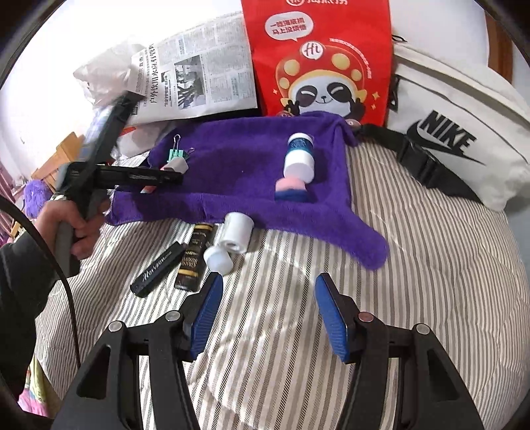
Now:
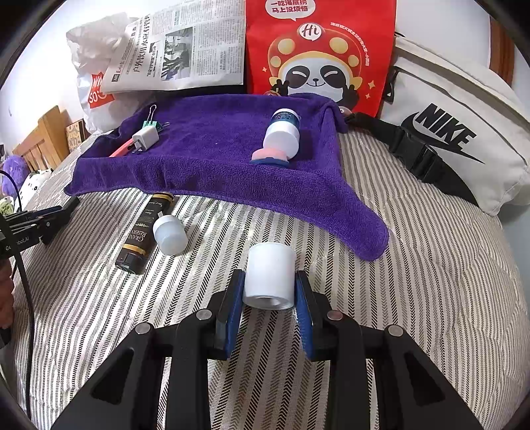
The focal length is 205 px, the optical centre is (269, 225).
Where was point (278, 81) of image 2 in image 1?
[289, 102]
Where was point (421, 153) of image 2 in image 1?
[424, 163]
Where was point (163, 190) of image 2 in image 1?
[203, 221]
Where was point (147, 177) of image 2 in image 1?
[187, 211]
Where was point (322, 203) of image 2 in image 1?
[334, 228]
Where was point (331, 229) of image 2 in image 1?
[343, 246]
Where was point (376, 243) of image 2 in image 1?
[378, 256]
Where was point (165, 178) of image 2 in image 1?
[205, 212]
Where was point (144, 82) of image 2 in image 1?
[163, 112]
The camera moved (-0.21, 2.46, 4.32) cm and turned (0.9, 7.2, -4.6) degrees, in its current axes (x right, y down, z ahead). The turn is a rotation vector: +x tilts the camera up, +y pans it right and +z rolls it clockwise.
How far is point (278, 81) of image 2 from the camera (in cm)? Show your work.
Match in image 1: (289, 102)
Lens distortion: too large to triangulate
Estimated depth ≈ 26.5 cm
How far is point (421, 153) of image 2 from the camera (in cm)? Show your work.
Match in image 1: (424, 163)
Lens distortion: too large to triangulate
Estimated depth ≈ 19.4 cm
